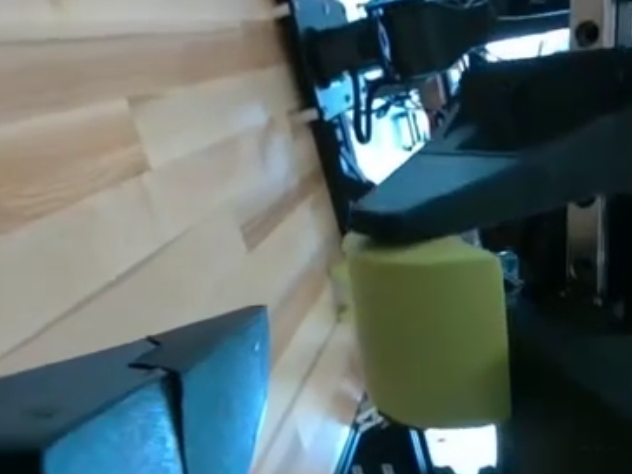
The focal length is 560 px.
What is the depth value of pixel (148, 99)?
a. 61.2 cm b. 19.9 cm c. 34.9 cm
c
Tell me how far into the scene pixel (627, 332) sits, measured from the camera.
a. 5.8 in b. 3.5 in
a
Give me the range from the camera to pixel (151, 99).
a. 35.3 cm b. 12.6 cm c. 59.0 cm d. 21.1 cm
a
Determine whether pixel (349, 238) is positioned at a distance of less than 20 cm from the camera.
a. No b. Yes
b
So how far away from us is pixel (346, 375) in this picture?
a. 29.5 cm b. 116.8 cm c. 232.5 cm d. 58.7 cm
d
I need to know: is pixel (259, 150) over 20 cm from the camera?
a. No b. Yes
b
